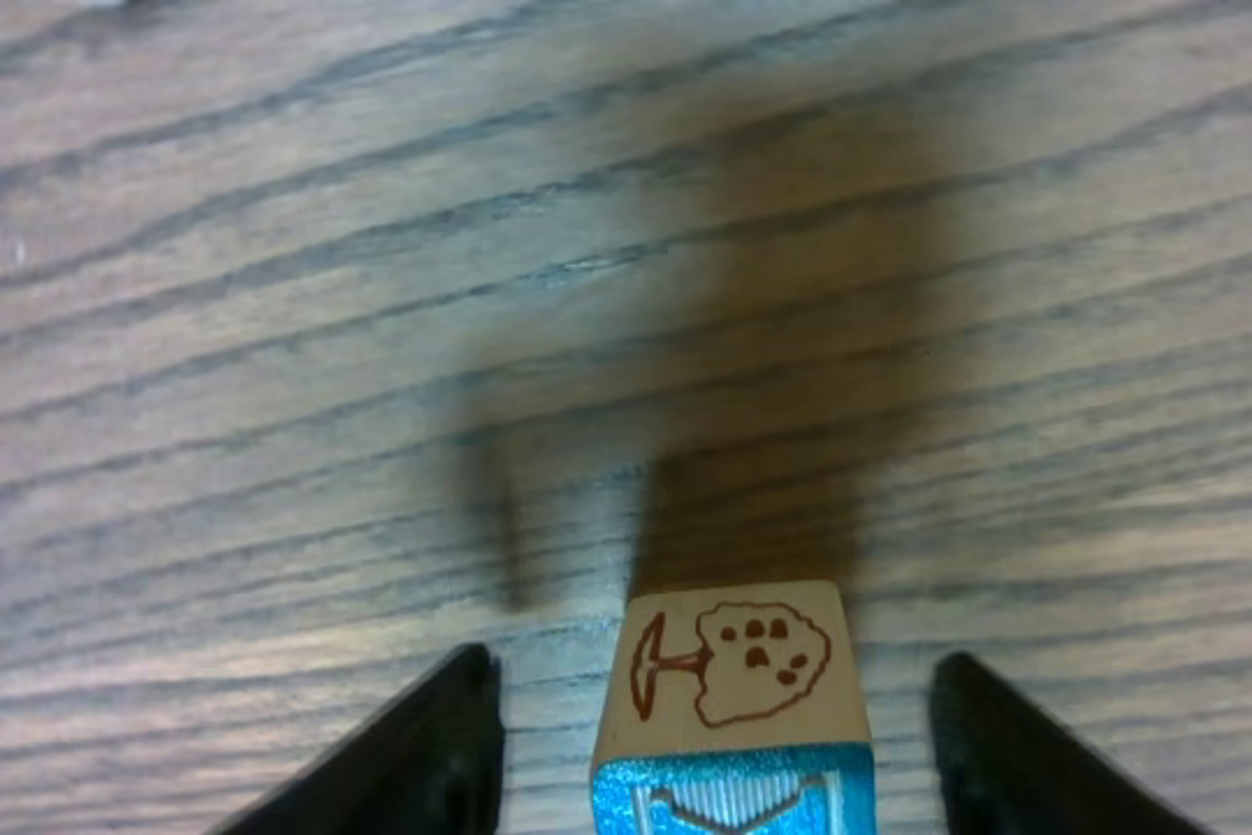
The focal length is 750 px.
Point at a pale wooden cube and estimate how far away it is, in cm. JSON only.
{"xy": [733, 734], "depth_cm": 8.3}
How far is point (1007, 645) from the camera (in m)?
0.11
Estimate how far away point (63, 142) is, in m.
0.09
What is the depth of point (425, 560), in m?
0.10
